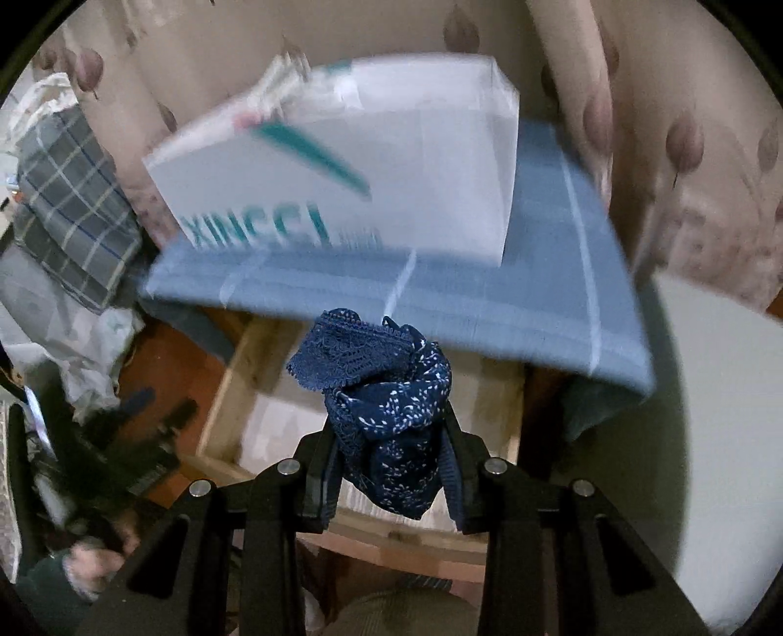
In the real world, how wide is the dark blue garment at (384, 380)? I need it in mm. 45
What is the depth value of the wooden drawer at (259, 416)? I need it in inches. 15.8
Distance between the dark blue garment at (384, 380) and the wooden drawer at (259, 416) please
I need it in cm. 37.3
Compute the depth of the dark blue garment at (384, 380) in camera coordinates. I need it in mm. 101
